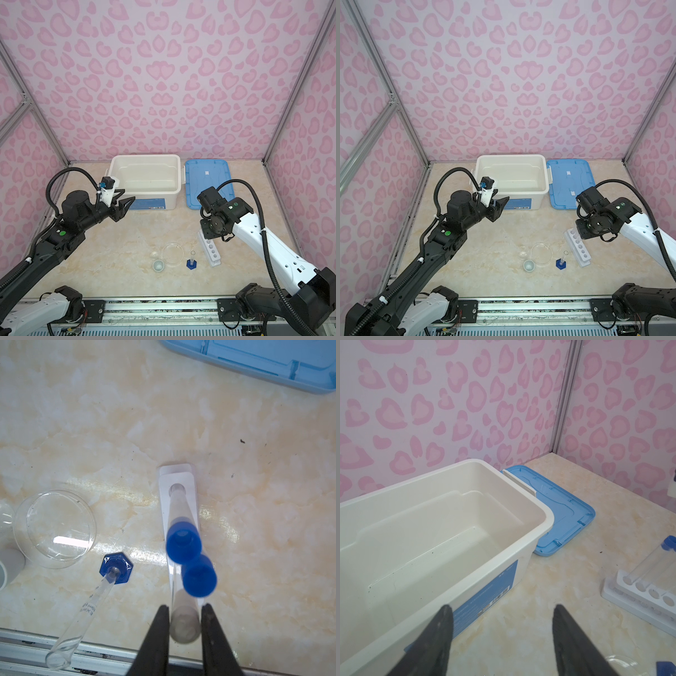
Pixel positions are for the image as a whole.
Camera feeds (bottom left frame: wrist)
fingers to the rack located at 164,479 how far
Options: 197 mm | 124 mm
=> 124 mm
